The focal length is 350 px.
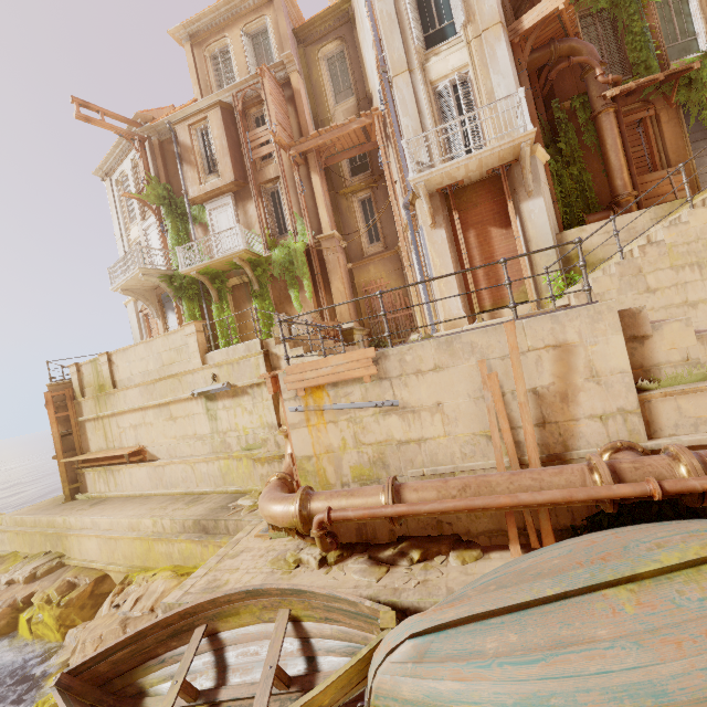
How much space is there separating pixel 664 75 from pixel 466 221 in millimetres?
6708

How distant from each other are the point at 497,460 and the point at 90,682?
280 inches

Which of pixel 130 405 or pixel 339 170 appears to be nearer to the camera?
pixel 130 405

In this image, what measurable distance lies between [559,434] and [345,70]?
20429mm

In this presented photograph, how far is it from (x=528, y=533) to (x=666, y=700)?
2673 mm

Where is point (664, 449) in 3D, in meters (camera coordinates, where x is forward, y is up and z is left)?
(4.61, -1.25, -4.06)

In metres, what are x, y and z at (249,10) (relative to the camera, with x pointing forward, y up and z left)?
(16.94, 16.43, 5.00)

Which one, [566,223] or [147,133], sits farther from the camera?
[147,133]

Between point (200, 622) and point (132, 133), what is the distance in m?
21.9

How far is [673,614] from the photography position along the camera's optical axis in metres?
2.85

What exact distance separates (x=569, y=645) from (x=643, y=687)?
0.48m

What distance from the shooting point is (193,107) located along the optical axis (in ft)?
58.0

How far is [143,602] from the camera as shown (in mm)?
8688

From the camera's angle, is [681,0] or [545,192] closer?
[545,192]

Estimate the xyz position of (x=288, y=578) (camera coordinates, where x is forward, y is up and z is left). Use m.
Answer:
(5.81, -3.69, 1.06)

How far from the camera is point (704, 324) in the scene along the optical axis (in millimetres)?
7172

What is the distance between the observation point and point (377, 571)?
5395 millimetres

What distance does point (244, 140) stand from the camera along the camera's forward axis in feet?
56.2

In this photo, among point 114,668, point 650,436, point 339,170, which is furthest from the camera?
point 339,170

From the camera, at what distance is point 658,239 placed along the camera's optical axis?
24.5 feet

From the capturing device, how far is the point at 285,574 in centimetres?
590

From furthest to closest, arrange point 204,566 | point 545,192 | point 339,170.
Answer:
1. point 339,170
2. point 545,192
3. point 204,566

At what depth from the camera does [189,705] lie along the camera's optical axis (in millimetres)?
4996
